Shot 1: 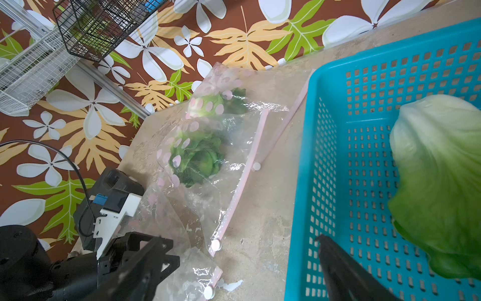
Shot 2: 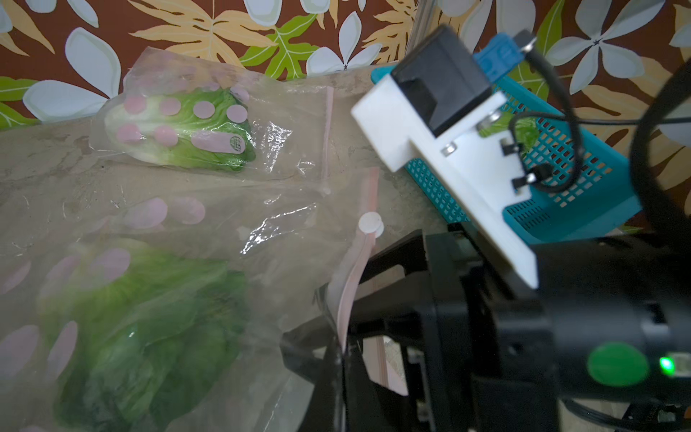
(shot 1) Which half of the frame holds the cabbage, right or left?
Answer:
right
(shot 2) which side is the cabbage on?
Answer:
left
